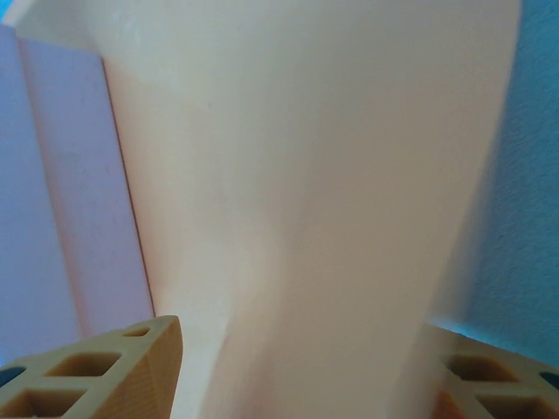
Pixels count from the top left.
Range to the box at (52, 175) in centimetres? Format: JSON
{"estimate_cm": 14.9}

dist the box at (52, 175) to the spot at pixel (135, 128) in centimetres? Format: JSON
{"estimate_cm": 4.4}

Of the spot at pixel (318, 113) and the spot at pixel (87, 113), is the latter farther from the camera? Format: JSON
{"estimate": true}

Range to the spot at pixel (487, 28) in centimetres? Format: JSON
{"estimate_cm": 8.5}

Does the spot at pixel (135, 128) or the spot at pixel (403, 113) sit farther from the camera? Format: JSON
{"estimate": "spot at pixel (135, 128)"}

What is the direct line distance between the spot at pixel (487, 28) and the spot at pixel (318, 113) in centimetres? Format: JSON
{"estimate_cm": 5.1}

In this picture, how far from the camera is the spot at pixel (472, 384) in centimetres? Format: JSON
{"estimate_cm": 6.0}

